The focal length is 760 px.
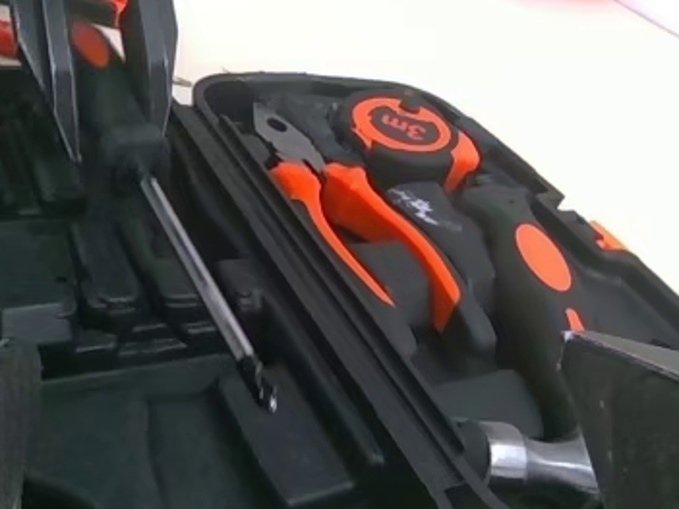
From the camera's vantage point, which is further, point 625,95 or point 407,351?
point 625,95

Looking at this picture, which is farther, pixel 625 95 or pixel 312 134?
pixel 625 95

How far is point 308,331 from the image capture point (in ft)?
0.759

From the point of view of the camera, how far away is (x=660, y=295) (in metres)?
0.305

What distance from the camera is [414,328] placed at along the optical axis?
10.34 inches

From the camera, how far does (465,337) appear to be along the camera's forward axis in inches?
10.35

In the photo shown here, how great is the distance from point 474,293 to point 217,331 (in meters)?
0.103

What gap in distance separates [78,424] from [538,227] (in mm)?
203

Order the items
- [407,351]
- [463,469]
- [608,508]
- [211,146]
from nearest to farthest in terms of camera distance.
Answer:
1. [608,508]
2. [463,469]
3. [407,351]
4. [211,146]

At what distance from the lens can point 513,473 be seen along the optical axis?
0.701 ft

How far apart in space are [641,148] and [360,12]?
8.48 inches

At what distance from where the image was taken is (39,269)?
21.7 cm

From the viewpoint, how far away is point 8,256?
8.56 inches

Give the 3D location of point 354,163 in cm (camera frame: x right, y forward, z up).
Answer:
(0.5, 32.8, 3.8)

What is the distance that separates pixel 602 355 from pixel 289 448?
0.414 ft

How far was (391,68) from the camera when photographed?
49.6cm

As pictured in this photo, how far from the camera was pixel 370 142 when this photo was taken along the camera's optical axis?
338 mm

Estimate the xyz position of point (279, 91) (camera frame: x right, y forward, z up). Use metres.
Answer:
(-0.029, 0.361, 0.076)

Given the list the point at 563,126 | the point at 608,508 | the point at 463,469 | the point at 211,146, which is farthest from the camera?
the point at 563,126

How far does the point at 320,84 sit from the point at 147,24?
14.3 cm

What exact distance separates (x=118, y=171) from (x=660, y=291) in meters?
0.208

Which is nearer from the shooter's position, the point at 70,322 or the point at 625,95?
the point at 70,322

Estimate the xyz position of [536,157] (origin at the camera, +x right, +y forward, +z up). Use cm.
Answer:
(11.1, 45.3, 5.5)
